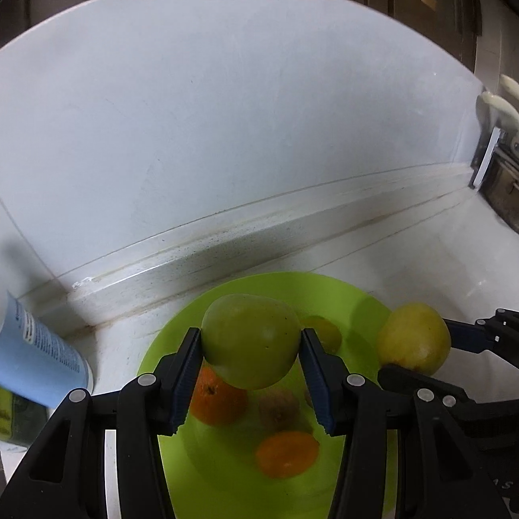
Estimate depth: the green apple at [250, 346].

roughly 9.5 centimeters

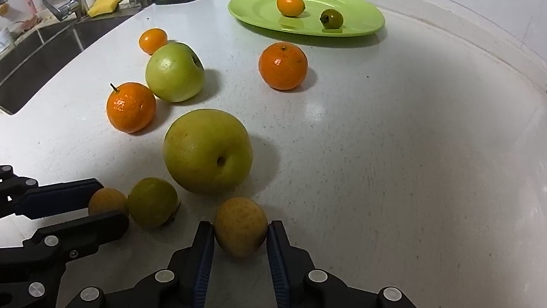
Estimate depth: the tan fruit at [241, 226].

roughly 11.2 centimeters

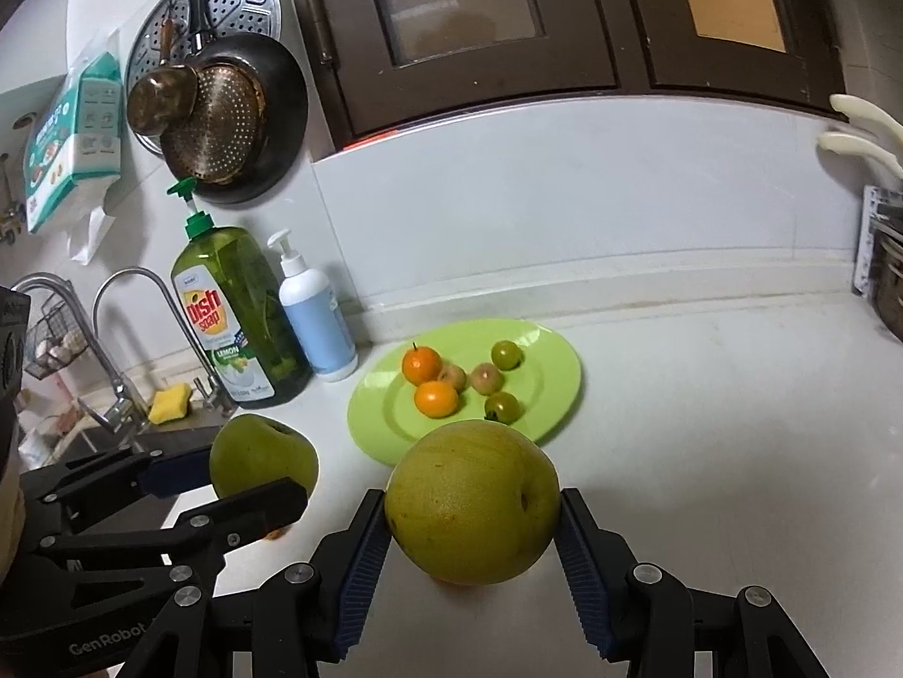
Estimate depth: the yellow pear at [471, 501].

roughly 9.7 centimeters

